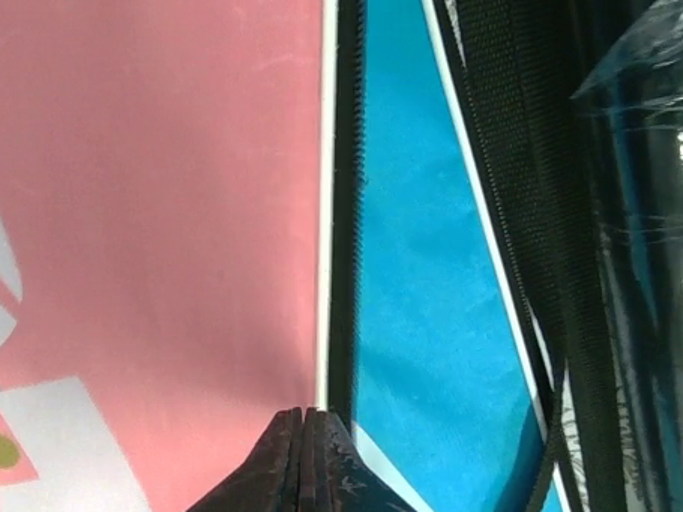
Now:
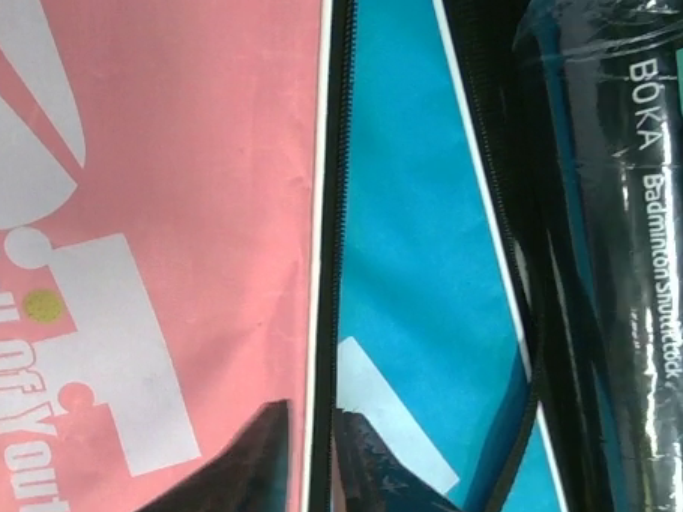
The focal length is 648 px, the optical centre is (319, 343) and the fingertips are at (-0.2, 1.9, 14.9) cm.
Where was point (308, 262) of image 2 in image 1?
[312, 368]
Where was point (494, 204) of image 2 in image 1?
[509, 275]
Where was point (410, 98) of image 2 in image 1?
[412, 170]
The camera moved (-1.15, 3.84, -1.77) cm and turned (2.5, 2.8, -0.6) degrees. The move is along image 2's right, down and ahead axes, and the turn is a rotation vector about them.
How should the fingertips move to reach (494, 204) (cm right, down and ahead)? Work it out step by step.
In image 1: (509, 275)
Lens distortion: small
Without the rotation = (509, 275) rotated by (-2.5, -2.8, 0.6) degrees = (475, 306)
Shift in y = 306 - 204 = 102 px
Pixels from centre = 306 - 343 = -37 px
Depth = (focal length · move down - pixels from centre · move ahead) / shift = (648 · 3.84 - (-37) · (-1.77)) / 102 = (2488.32 - 65.49) / 102 = 2422.83 / 102 = 23.8 cm
Right of the camera = (x - centre x) · depth / focal length = (494 - 319) · 23.8 / 648 = 6.4 cm
Down from the camera = (y - centre y) · depth / focal length = (204 - 343) · 23.8 / 648 = -5.1 cm
Offset = (right, down, depth) - fingertips = (6.4, -5.1, 23.8) - (-0.2, 1.9, 14.9) = (6.6, -7.0, 8.9) cm
Is that point where the fingertips would close? no
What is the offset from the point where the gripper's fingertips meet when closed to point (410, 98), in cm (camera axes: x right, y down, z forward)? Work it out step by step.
In image 1: (412, 170)
Lens distortion: small
Without the rotation = (412, 170) rotated by (-2.5, -2.8, 0.6) degrees = (381, 202)
Shift in y = 202 - 98 = 104 px
Pixels from centre = 202 - 343 = -141 px
Depth = (focal length · move down - pixels from centre · move ahead) / shift = (648 · 3.84 - (-141) · (-1.77)) / 104 = (2488.32 - 249.57) / 104 = 2238.75 / 104 = 21.5 cm
Right of the camera = (x - centre x) · depth / focal length = (410 - 319) · 21.5 / 648 = 3.0 cm
Down from the camera = (y - centre y) · depth / focal length = (98 - 343) · 21.5 / 648 = -8.1 cm
Offset = (right, down, depth) - fingertips = (3.0, -8.1, 21.5) - (-0.2, 1.9, 14.9) = (3.2, -10.0, 6.6) cm
Is that point where the fingertips would close? no
